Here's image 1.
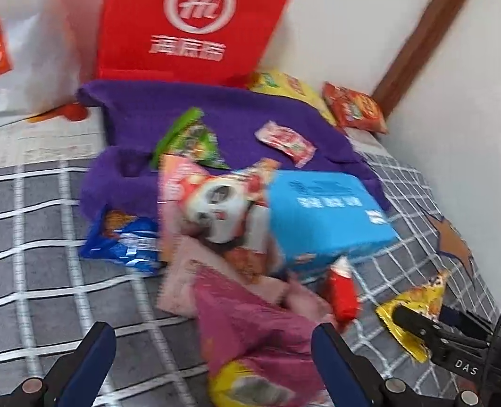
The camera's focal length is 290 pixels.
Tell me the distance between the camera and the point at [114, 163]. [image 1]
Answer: 21.2 cm.
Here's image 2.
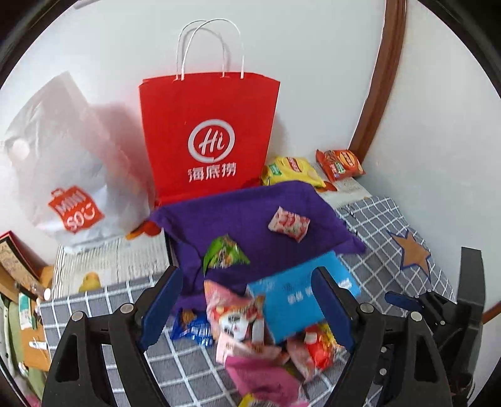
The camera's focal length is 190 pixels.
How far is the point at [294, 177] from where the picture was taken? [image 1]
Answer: 25.0 cm.
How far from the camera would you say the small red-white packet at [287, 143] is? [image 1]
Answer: 37.6 cm.
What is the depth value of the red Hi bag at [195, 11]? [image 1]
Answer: 30.3 cm.
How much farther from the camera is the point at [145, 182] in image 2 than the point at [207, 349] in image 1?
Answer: 21.8 cm.
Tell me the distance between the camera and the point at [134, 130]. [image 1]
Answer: 28.3 cm.
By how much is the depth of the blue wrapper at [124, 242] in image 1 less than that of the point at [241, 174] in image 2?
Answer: 19.9 cm.
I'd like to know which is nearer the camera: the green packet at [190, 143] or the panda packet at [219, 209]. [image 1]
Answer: The panda packet.
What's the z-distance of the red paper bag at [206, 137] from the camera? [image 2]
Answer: 30.5 cm.
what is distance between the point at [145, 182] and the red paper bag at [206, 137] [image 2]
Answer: 16.7 cm.
